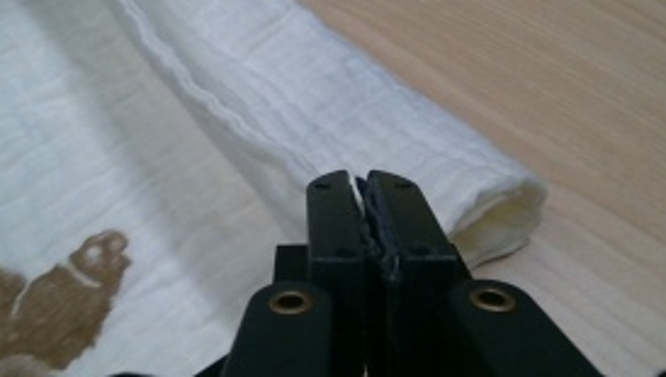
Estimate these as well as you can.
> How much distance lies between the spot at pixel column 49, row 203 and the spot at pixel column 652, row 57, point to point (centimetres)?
approximately 23.6 cm
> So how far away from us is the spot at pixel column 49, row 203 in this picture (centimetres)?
approximately 18.7 cm
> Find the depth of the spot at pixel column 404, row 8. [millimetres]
approximately 233 mm
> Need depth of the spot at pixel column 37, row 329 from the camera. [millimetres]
approximately 161 mm
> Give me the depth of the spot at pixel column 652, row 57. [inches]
approximately 8.2 in
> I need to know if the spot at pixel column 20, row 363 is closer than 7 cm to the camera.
no
